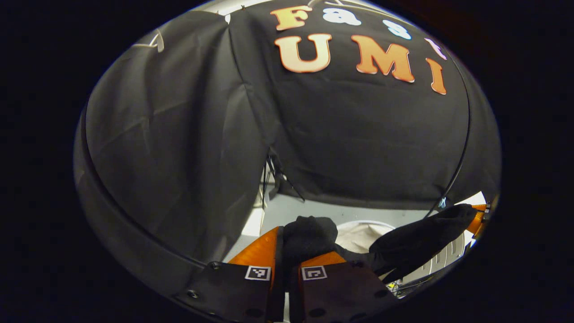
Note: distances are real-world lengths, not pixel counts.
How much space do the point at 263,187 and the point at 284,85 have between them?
80.8cm

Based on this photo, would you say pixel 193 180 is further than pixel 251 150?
No

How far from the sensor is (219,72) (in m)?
0.596

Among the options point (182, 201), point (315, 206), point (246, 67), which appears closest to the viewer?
point (182, 201)

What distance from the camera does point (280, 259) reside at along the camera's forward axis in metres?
0.079

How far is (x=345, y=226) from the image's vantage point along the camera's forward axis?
444 mm

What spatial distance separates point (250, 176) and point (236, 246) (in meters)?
0.588

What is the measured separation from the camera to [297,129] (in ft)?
2.873

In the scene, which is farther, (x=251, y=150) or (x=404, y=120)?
(x=251, y=150)

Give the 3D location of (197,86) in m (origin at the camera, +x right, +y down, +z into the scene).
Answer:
(-0.424, -0.413, 0.492)

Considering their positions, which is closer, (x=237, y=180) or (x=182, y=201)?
(x=182, y=201)

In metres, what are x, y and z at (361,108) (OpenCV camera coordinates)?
(0.426, -0.346, 0.673)

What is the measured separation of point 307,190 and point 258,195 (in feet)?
1.249

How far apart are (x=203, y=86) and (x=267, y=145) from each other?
0.631m

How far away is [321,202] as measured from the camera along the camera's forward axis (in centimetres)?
98.0

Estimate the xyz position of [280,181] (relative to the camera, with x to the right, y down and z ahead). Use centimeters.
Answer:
(-4.0, 16.0, 103.5)

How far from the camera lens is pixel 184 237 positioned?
18.82 inches

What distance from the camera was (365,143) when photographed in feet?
2.498

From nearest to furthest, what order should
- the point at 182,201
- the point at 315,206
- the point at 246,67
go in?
1. the point at 182,201
2. the point at 246,67
3. the point at 315,206

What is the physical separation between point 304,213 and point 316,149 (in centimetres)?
50.2

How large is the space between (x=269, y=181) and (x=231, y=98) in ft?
2.371

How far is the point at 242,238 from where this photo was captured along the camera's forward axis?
84.6 centimetres

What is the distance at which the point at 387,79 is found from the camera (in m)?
0.516
